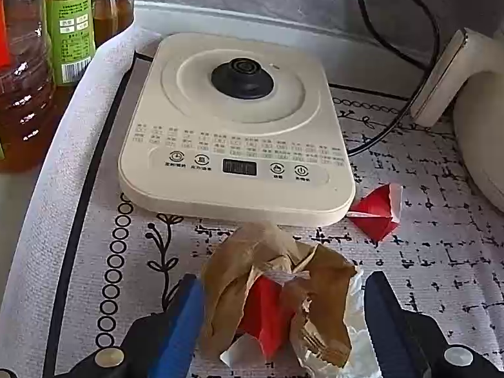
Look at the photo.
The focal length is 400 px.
> Would the small red packet at pixel (377,213) make it through a 7 cm-wide passage?
yes
